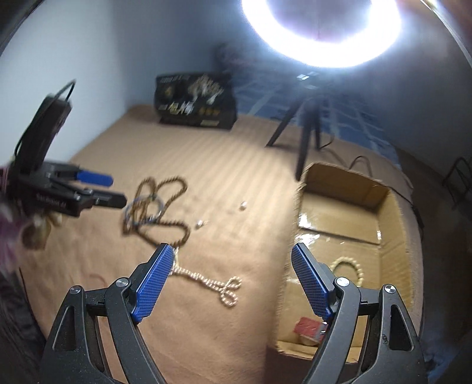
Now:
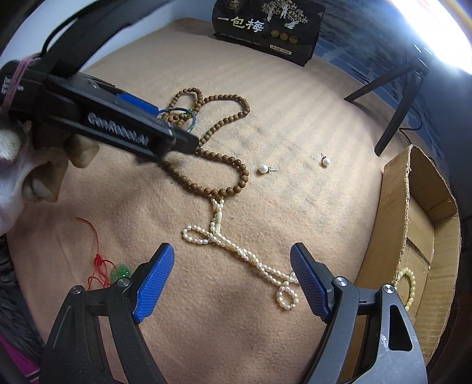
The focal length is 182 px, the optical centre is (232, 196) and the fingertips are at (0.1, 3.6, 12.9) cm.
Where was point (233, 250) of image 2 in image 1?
[188, 275]
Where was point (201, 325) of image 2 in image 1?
[178, 325]
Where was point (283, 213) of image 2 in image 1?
[215, 247]
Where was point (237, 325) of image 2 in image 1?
[201, 322]
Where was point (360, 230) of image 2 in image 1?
[280, 243]
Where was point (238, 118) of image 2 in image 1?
[181, 194]
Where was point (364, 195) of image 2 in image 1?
[281, 217]
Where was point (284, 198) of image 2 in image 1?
[215, 238]
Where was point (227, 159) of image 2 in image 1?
[177, 222]
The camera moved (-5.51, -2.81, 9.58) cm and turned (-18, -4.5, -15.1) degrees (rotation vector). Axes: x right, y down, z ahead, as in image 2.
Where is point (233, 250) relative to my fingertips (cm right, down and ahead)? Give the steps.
Same point in image 1: (188, 275)
Lens distortion: too large to triangulate
Depth by eye ≈ 13.9 cm
Right of the camera = (x − centre x) × depth / focal length = (233 − 232) × 13.9 / 182 = 0.1 cm
Down from the camera = (y − centre y) × depth / focal length = (250 − 196) × 13.9 / 182 = 4.1 cm
From the fingertips = (right, down, depth) − fingertips = (0.1, 4.1, 13.9) − (0.1, 3.6, 12.9) = (0.0, 0.5, 1.0) cm
Between the fingers? maybe
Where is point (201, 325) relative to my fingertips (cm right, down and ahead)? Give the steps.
Same point in image 1: (178, 325)
Lens distortion: too large to triangulate
Depth by eye ≈ 11.6 cm
Right of the camera ≈ -2.4 cm
Down from the camera ≈ 10.2 cm
From the fingertips = (right, down, depth) − fingertips = (-2.4, 10.2, 11.6) − (0.1, 3.6, 12.9) = (-2.5, 6.6, -1.3) cm
Between the fingers? no
